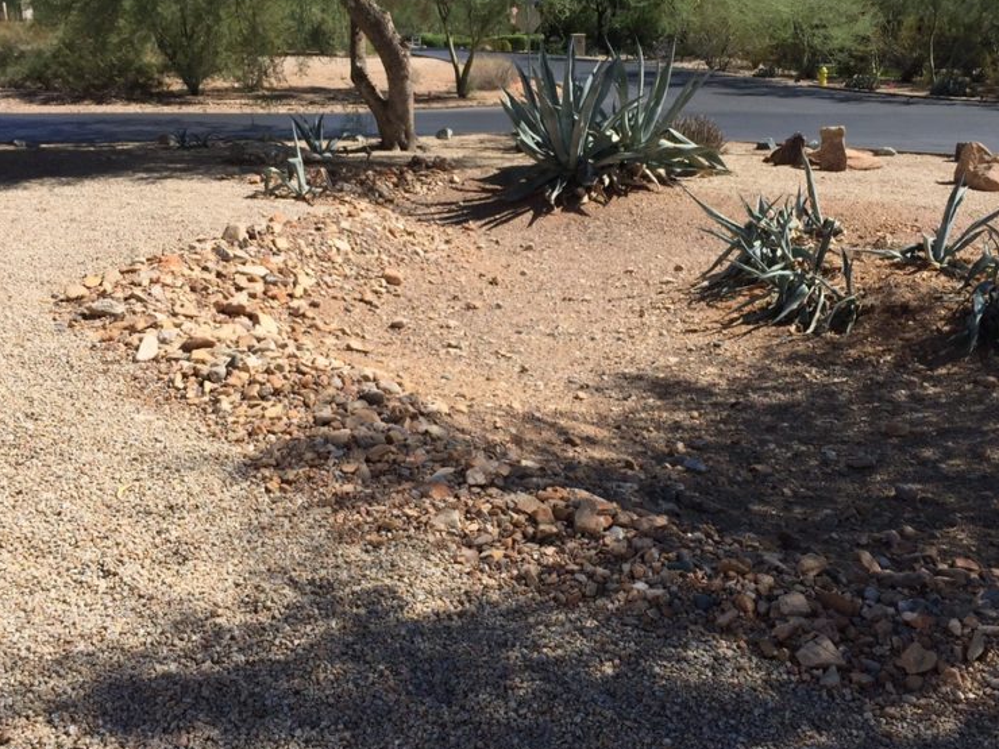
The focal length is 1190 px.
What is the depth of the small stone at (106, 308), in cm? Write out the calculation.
Opposite edges: (81, 308), (126, 309)
Actual span: about 24.9 cm
Apparent span = sqrt((126 - 81)^2 + (309 - 308)^2) = 45 px
Distance from the camera = focal length * actual span / apparent span = 1190 * 24.9 / 45 = 658.5 cm
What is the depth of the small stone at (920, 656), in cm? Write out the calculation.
Opposite edges: (901, 652), (934, 669)
Actual span: about 10.5 cm
Apparent span = sqrt((934 - 901)^2 + (669 - 652)^2) = 37 px
Distance from the camera = focal length * actual span / apparent span = 1190 * 10.5 / 37 = 337.7 cm
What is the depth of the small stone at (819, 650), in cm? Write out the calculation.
Opposite edges: (795, 654), (842, 654)
Actual span: about 13.6 cm
Apparent span = 842 - 795 = 47 px
Distance from the camera = focal length * actual span / apparent span = 1190 * 13.6 / 47 = 344.3 cm
